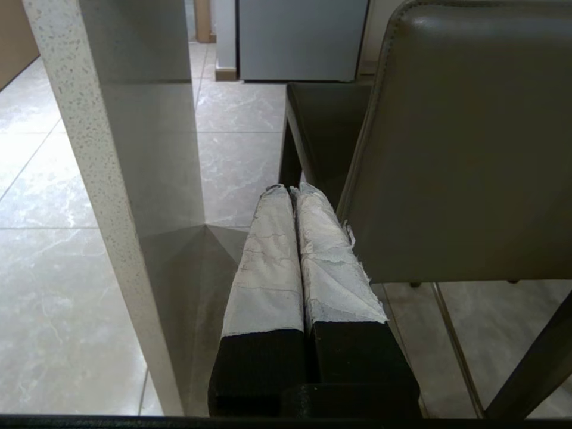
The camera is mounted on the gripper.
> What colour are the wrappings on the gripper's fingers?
The wrappings on the fingers are white.
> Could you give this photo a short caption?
Gripper beside a chair indoors
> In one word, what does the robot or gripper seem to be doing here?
Moving
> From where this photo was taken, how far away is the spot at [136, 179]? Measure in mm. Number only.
412
